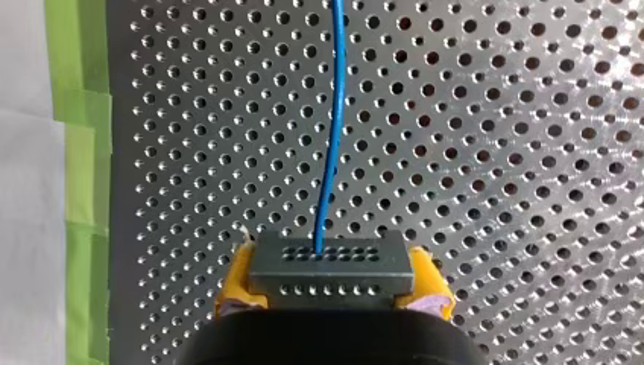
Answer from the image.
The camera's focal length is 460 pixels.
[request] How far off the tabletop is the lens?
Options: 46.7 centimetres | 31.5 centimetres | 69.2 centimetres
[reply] 31.5 centimetres
